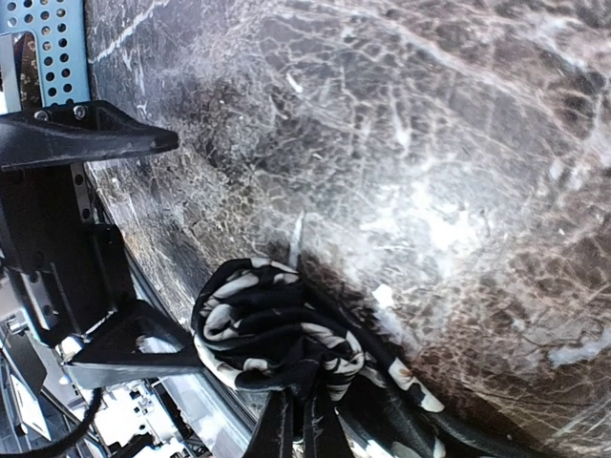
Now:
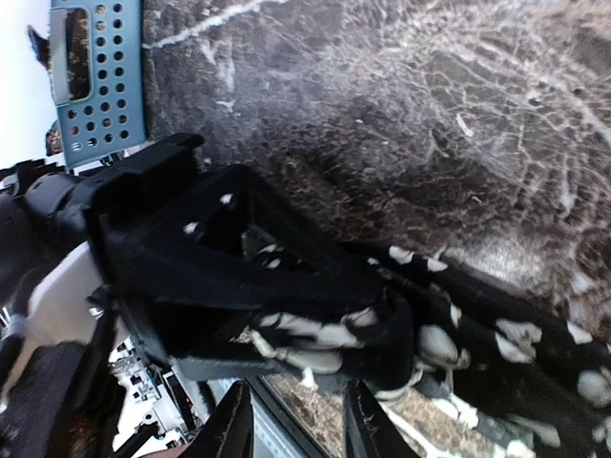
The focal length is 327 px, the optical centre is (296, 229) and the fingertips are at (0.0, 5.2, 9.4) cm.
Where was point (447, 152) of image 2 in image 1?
[285, 114]
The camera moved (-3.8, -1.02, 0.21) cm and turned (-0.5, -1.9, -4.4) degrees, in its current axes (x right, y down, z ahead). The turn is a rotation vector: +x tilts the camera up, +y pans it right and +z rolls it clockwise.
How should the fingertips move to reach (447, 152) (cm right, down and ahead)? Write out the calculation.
Match in image 1: (285, 114)
Lens distortion: too large to triangulate
Depth ≈ 7.9 cm
Right of the camera ≈ 4.0 cm
Down from the camera ≈ -2.1 cm
Offset = (right, down, depth) − fingertips = (4.0, -2.1, 7.9) − (0.0, 5.2, 9.4) = (4.0, -7.3, -1.5) cm
Between the fingers? no
